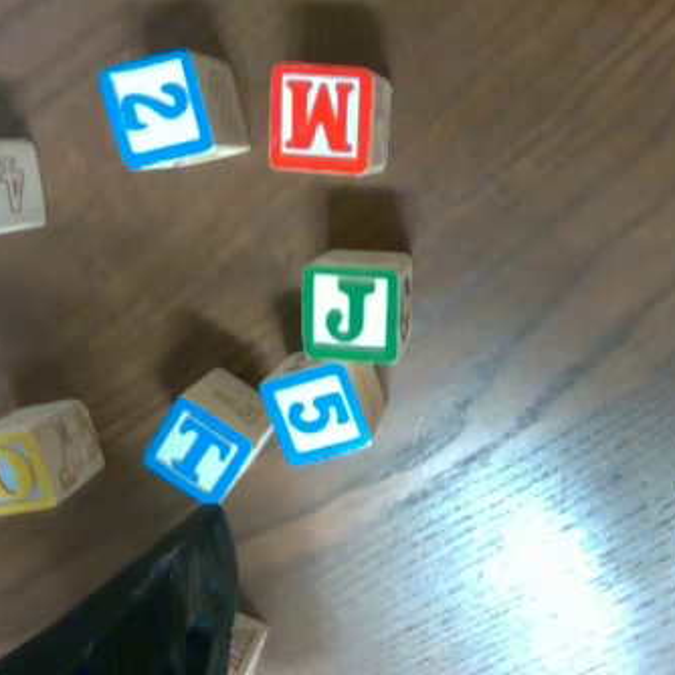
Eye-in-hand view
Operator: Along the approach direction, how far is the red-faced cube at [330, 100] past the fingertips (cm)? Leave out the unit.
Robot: 12.4
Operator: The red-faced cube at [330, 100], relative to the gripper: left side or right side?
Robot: left
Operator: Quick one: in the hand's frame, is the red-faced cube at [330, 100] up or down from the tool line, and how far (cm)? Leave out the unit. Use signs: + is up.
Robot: 4.7
